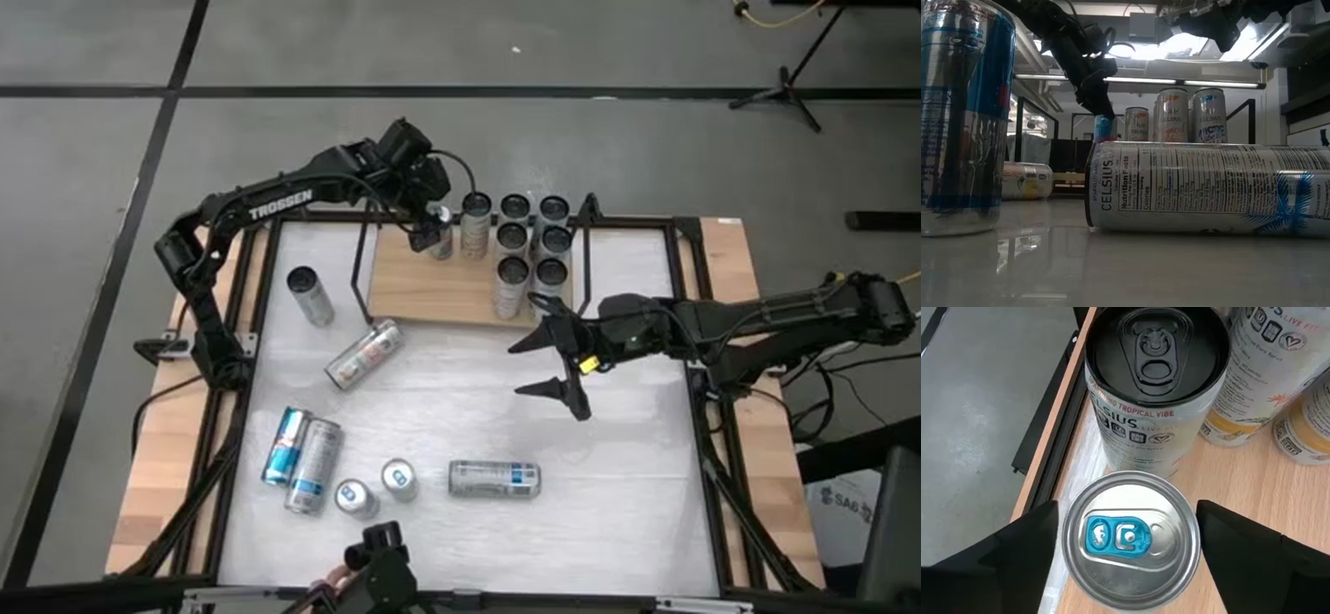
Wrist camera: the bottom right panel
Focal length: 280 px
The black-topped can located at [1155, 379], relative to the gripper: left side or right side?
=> Right
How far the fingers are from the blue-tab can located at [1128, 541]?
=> 12 millimetres
